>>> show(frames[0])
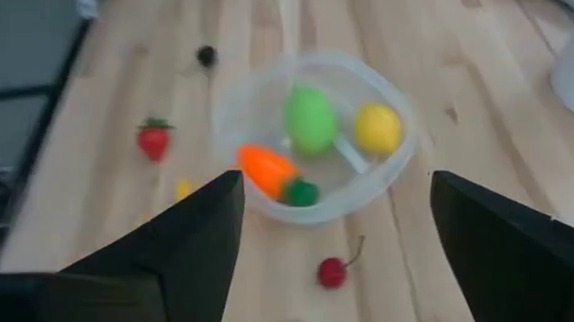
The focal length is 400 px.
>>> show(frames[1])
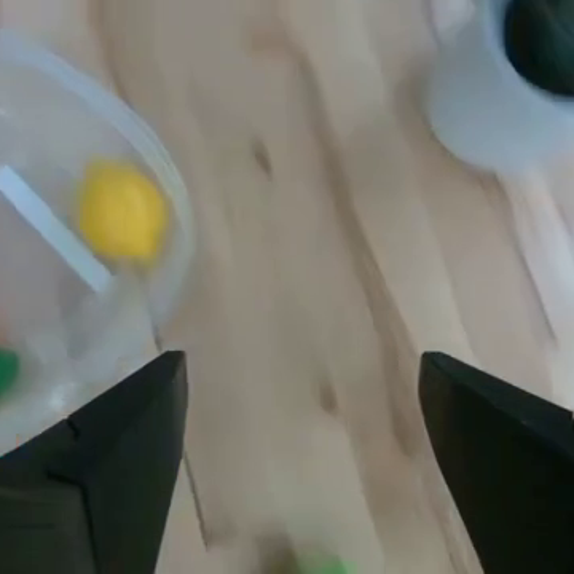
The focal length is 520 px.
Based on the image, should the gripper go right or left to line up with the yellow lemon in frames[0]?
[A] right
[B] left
A
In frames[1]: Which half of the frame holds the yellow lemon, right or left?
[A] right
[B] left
B
